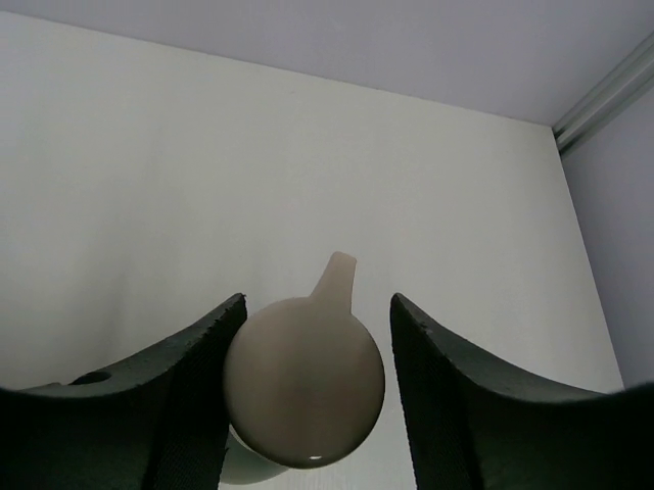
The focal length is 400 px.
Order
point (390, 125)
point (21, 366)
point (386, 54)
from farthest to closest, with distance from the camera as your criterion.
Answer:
1. point (390, 125)
2. point (386, 54)
3. point (21, 366)

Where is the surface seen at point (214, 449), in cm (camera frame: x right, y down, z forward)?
(-3.0, 5.4, 10.6)

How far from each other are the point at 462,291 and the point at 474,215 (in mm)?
92

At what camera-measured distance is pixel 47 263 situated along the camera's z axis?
30.7 cm

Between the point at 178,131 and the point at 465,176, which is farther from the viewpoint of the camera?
the point at 465,176

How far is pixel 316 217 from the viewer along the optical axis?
0.380 m

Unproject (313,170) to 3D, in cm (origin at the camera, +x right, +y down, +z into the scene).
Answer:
(-1.4, -7.8, 40.4)

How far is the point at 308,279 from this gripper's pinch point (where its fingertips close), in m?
0.203

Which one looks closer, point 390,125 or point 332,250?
point 332,250

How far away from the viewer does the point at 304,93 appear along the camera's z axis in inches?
17.54

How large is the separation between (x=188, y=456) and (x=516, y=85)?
1.647 feet

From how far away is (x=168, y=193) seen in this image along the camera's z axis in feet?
1.170

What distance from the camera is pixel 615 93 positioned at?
1.471ft

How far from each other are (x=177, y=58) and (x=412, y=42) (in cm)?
24.9

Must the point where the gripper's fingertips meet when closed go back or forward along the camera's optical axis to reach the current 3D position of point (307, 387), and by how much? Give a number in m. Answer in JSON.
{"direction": "back", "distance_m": 0.048}

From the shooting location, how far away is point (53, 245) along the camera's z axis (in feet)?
1.032

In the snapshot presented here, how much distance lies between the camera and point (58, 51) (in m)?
0.396

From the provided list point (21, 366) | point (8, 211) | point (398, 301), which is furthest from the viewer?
point (8, 211)

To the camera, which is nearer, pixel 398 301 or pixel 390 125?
pixel 398 301

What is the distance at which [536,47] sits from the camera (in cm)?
41.1

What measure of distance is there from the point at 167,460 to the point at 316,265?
285mm

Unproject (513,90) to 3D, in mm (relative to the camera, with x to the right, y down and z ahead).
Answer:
(217, -184, 462)

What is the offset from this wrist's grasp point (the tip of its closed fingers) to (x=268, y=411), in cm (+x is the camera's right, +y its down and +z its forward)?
(-1.1, 2.0, -5.1)

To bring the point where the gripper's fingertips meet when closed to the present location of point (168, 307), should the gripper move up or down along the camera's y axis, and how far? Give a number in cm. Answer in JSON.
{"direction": "down", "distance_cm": 2.7}

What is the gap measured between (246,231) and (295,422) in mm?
274

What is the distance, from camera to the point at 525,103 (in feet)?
1.572

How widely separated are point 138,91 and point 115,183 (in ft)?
0.364
